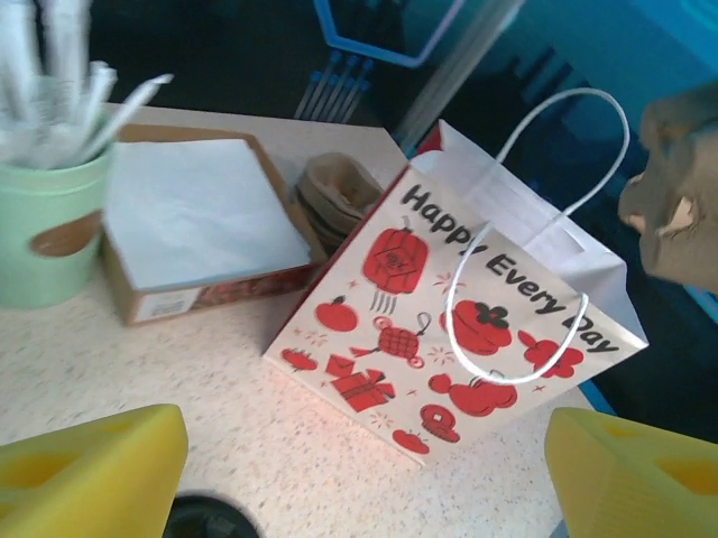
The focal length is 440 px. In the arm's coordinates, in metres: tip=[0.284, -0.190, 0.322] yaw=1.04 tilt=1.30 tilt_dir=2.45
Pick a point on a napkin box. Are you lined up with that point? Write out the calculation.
Napkin box: at (138, 305)
Spot straight below the gripper: below the image
Gap right in the image ≈ -0.070 m
Gap up in the image ≈ 0.194 m
Image right, in the arm's axes = (cos(yaw), sin(yaw)) = (cos(1.04), sin(1.04)) = (0.506, 0.862)
Image up, in the arm's axes = (-sin(yaw), cos(yaw)) = (-0.862, 0.506)
Move = gap right × image right + gap up × image up = -0.070 × (0.506, 0.862) + 0.194 × (-0.862, 0.506) = (-0.203, 0.038) m
New position = tip + move = (0.284, -0.190) + (-0.203, 0.038) = (0.081, -0.152) m
Distance to move = √((-0.203)² + 0.038²) = 0.207 m
Lined up (within 0.02 m)? 0.207 ≥ 0.02, so no
